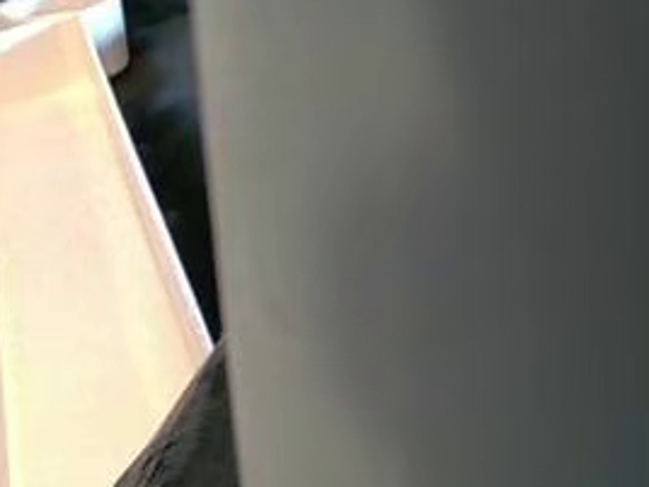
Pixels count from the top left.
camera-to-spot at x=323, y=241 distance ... 5.8cm
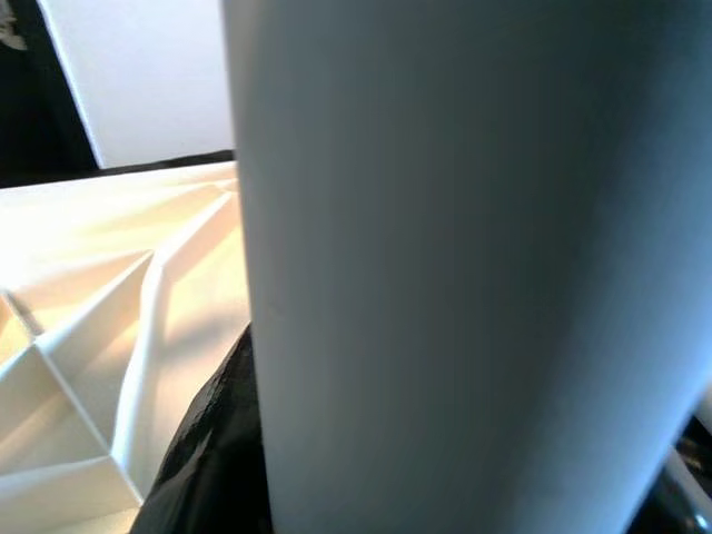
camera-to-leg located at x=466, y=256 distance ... 4.4cm
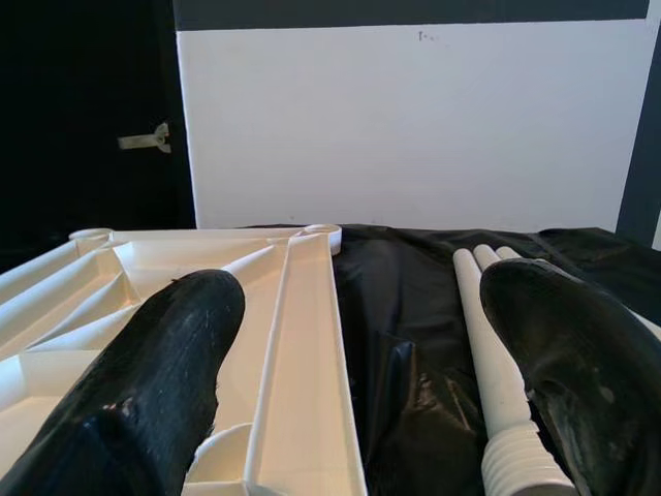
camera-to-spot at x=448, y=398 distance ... 24.3cm
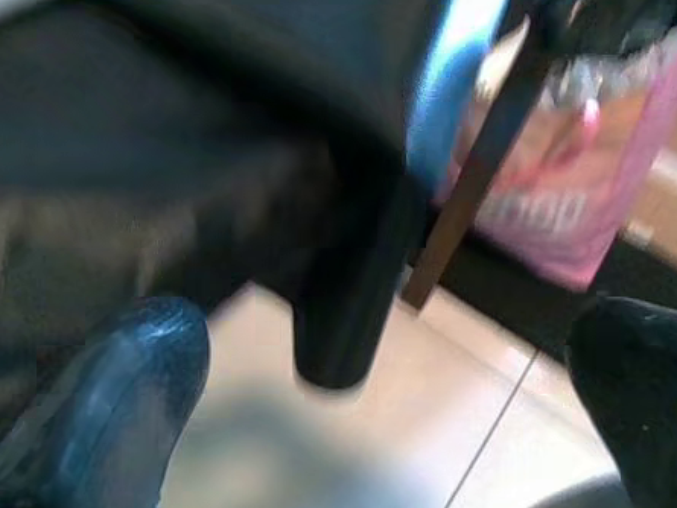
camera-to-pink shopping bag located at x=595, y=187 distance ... 92.9cm
